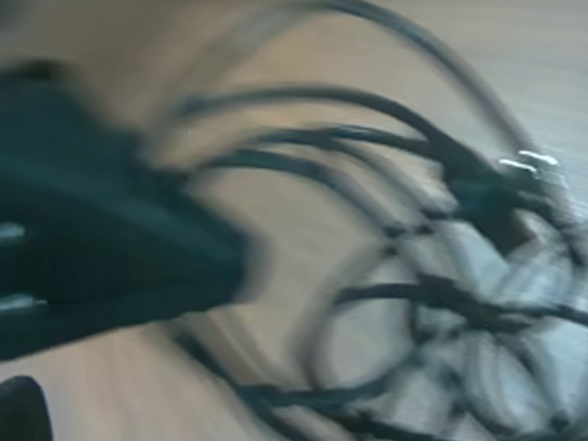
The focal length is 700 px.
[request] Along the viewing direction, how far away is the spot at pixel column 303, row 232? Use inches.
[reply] 19.4 inches
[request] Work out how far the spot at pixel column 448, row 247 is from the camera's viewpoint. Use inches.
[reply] 15.4 inches
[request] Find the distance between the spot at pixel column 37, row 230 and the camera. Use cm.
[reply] 18.2 centimeters
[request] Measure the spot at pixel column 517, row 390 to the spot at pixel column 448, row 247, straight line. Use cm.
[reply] 9.7 centimeters
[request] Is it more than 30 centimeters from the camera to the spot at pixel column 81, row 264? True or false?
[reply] false
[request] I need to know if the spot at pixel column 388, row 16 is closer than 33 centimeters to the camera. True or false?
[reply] false
